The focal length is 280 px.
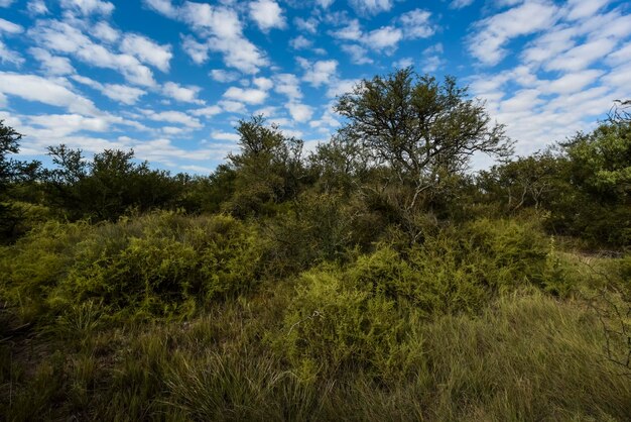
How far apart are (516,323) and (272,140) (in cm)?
1454

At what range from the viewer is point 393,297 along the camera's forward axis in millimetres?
4473

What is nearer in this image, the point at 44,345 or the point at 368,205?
the point at 44,345

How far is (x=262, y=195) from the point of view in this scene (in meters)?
14.2

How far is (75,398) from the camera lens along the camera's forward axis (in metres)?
2.44

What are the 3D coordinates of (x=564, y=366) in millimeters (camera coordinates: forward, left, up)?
(2545, -2270, -1417)

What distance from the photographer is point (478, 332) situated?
3.34 meters

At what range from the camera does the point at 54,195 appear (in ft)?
28.6

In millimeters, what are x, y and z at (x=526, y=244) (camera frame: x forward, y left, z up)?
(5586, -4218, -674)

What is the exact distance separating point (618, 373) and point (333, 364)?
2391 mm

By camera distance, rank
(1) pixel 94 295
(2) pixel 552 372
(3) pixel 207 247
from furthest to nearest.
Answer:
(3) pixel 207 247 → (1) pixel 94 295 → (2) pixel 552 372

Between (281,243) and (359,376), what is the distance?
11.7 feet

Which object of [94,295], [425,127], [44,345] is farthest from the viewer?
[425,127]

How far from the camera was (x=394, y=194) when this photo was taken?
22.8ft

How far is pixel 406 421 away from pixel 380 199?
5.24m

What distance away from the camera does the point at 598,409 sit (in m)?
2.00

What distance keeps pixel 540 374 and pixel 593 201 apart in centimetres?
1103

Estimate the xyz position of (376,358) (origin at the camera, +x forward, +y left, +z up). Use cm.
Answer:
(289, -63, -153)

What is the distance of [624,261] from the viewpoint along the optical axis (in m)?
5.22

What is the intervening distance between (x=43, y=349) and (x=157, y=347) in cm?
148

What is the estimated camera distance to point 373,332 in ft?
10.6

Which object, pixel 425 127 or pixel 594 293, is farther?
pixel 425 127

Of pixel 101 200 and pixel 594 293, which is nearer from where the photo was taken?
pixel 594 293
